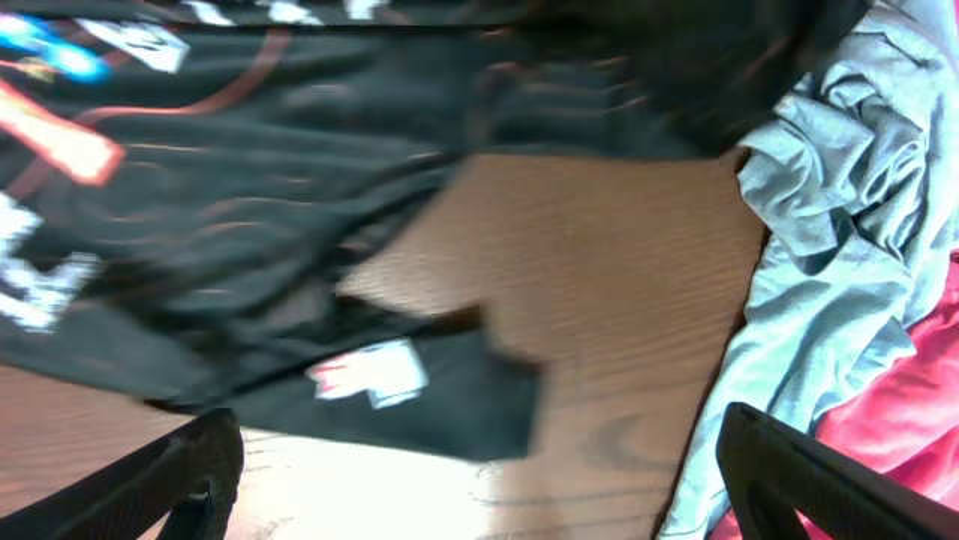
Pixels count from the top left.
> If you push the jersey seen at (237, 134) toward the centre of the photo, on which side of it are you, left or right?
left
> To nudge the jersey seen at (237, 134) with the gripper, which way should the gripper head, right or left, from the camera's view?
left
